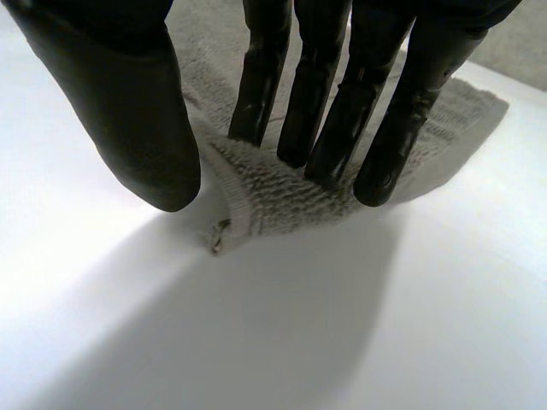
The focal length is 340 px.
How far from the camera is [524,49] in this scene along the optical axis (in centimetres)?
54.2

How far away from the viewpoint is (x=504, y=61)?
0.562 m

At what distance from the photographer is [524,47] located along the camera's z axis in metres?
0.540

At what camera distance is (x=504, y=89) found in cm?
52.8
